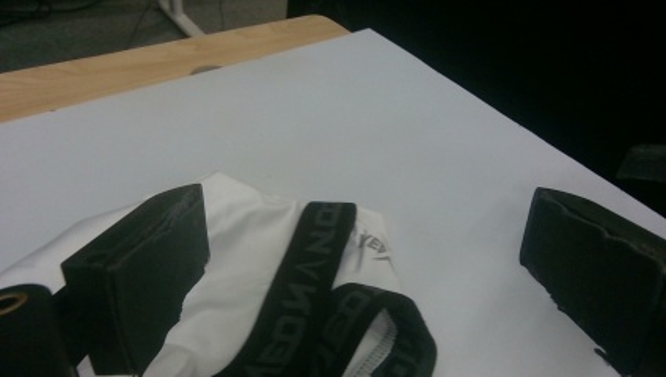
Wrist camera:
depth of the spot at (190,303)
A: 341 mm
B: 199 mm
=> B: 199 mm
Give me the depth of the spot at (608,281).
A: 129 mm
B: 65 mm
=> B: 65 mm
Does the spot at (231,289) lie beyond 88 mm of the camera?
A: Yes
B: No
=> A: Yes
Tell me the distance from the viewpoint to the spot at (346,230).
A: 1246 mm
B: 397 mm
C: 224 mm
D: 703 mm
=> C: 224 mm
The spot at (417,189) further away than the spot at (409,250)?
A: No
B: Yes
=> B: Yes
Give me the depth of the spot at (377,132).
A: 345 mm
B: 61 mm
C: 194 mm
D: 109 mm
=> A: 345 mm
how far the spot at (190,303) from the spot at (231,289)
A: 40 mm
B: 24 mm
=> B: 24 mm
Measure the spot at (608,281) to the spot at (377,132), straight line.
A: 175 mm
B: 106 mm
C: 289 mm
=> C: 289 mm
